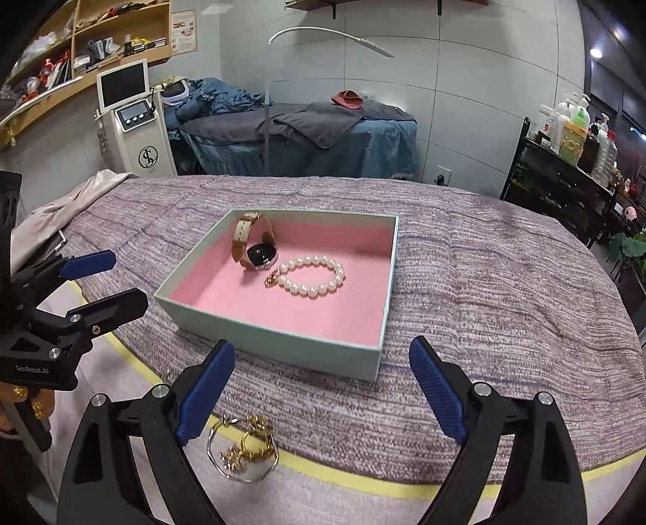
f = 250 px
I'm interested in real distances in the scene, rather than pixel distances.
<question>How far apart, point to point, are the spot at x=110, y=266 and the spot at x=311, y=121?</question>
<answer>approx. 0.791 meters</answer>
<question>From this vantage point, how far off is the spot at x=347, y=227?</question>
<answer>approx. 0.257 meters</answer>
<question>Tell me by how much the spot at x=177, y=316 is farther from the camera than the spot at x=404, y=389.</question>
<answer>approx. 0.037 meters</answer>
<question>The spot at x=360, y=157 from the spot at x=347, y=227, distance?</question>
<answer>approx. 0.660 meters</answer>
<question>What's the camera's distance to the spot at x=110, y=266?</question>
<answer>approx. 0.170 meters</answer>
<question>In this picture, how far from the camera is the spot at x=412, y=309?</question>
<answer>approx. 0.208 meters</answer>
